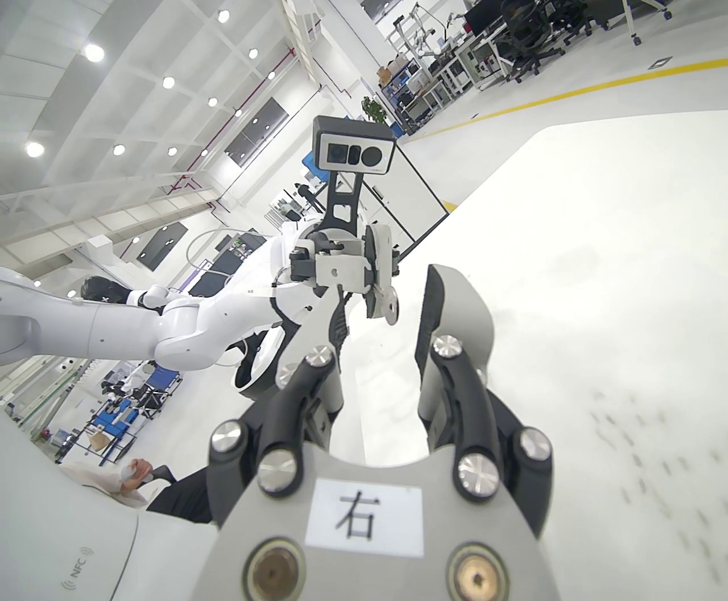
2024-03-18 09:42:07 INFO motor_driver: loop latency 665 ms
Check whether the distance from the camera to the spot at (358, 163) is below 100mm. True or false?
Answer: False.
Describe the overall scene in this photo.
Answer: The view looks past a two-fingered robotic gripper toward a white robot in a bright, high-ceilinged indoor workspace. A large white surface fills much of the right side, with desks, chairs and equipment in the background. Part of a person is visible at the lower left.
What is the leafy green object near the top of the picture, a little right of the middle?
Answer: It is a plant.
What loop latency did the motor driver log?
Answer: The motor driver logged a loop latency of 665 ms.
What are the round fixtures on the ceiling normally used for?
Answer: They are lights, used to illuminate the room.
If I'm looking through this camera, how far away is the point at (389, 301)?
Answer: 243mm.
